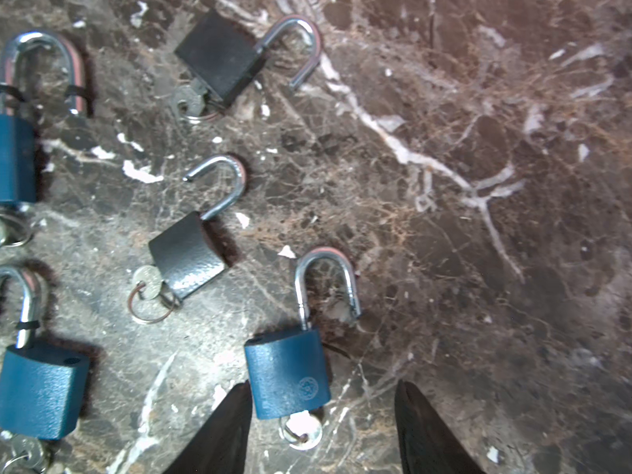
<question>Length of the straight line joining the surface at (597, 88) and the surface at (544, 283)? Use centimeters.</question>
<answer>10.0 centimeters</answer>
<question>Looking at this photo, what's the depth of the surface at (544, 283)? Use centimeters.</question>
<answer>13.7 centimeters</answer>
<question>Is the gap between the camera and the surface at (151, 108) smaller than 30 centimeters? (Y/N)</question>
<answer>Y</answer>
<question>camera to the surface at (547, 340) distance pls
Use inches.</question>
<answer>5.4 inches</answer>
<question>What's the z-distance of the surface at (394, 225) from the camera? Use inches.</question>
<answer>5.5 inches</answer>
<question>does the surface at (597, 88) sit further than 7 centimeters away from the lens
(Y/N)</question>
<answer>Y</answer>
